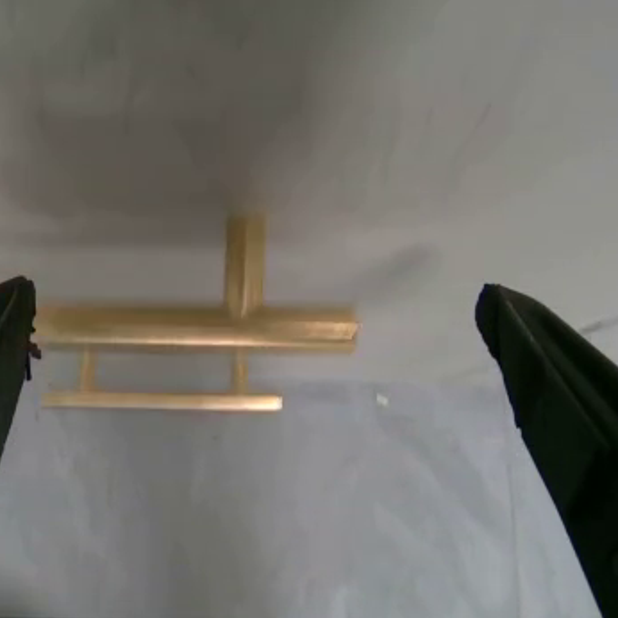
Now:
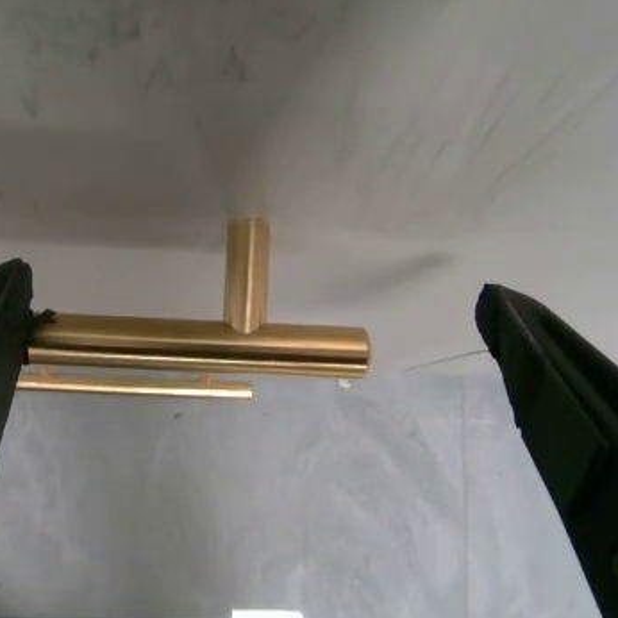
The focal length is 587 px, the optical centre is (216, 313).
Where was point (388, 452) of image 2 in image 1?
[429, 468]
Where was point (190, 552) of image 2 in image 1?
[233, 572]
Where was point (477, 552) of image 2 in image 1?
[530, 573]
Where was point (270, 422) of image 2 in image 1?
[308, 439]
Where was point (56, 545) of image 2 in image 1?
[103, 564]
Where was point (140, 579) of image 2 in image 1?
[184, 599]
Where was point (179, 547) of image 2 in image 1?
[222, 566]
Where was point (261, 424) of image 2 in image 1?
[299, 441]
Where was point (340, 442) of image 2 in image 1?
[379, 458]
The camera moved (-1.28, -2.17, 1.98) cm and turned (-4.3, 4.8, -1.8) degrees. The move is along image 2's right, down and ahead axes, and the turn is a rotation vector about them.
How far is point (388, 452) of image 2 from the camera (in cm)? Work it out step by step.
Match in image 1: (429, 468)
Lens distortion: small
Without the rotation = (429, 468) rotated by (4.3, -4.8, 1.8) degrees = (368, 424)
Parallax in y = 424 - 452 = -28 px
Pixels from centre = 424 - 313 = 111 px
Depth = (focal length * move down - pixels from centre * move ahead) / parallax = (587 * (-2.17) - 111 * 1.98) / (-28) = (-1273.79 - 219.78) / (-28) = -1493.57 / (-28) = 53.3 cm
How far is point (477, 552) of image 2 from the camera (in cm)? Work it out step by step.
Match in image 1: (530, 573)
Lens distortion: small
Without the rotation = (530, 573) rotated by (4.3, -4.8, 1.8) degrees = (454, 521)
Parallax in y = 521 - 552 = -31 px
Pixels from centre = 521 - 313 = 208 px
Depth = (focal length * move down - pixels from centre * move ahead) / parallax = (587 * (-2.17) - 208 * 1.98) / (-31) = (-1273.79 - 411.84) / (-31) = -1685.63 / (-31) = 54.4 cm
